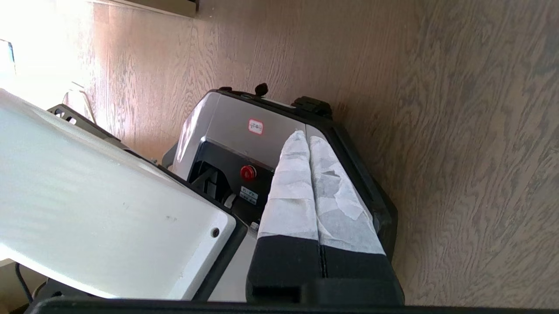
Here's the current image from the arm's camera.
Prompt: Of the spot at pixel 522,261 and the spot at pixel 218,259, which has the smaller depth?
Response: The spot at pixel 218,259

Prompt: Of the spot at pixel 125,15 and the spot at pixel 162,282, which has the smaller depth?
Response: The spot at pixel 162,282

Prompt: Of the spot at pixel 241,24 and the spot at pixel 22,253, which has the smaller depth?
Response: The spot at pixel 22,253

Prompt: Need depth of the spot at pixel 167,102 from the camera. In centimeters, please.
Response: Approx. 105.4 cm

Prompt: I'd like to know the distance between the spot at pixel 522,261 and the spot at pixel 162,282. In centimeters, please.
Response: Approx. 62.6 cm

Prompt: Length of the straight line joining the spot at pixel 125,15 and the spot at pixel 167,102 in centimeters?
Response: Approx. 40.0 cm

